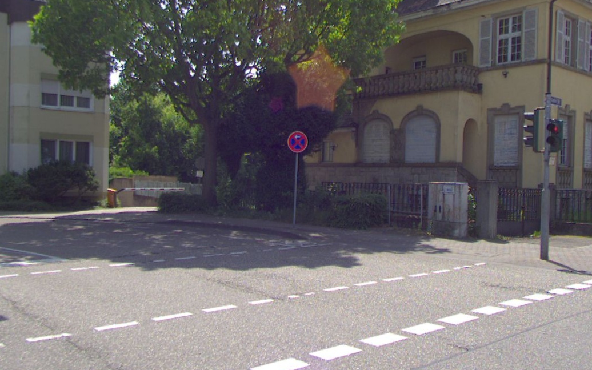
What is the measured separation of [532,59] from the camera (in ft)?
72.8

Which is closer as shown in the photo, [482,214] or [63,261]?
[63,261]

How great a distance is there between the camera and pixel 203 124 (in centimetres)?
2245

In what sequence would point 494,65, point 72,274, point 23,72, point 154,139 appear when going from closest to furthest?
point 72,274, point 494,65, point 23,72, point 154,139

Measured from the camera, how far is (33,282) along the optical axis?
8.61 metres

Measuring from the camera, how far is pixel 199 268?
10265 millimetres

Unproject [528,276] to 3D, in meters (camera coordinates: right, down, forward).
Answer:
(3.98, 1.51, 9.89)

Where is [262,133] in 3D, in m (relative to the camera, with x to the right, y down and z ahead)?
(-1.17, -1.68, 19.32)

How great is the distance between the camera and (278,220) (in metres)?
19.4

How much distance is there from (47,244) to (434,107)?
1622 cm

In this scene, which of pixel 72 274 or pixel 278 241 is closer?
pixel 72 274

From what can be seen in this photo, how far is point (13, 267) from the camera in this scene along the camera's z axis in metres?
10.1

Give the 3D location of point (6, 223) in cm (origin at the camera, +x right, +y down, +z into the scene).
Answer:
(-959, 122, 1838)

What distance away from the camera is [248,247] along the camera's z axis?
13.5 metres

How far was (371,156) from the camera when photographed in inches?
1046

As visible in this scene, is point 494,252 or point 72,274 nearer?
point 72,274

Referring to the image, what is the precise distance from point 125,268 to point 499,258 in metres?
7.65

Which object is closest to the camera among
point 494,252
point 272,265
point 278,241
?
point 272,265

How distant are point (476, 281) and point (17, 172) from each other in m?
23.0

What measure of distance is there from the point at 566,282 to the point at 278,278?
15.1 feet

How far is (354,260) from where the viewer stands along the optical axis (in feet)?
38.1

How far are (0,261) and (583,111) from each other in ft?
73.4

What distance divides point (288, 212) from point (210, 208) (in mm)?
3605
